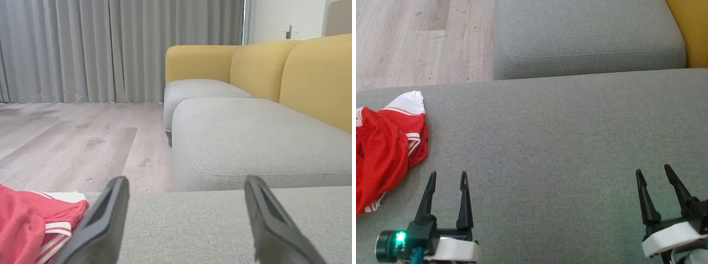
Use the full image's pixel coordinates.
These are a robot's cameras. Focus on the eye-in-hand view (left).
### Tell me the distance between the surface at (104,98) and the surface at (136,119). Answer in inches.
44.7 inches

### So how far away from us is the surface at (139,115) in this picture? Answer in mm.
2946 millimeters

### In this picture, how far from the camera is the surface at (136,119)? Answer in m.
2.726 meters

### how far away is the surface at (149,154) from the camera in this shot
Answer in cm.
178.2 centimeters

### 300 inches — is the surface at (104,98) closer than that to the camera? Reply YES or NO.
YES

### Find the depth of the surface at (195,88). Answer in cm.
214.5 centimeters

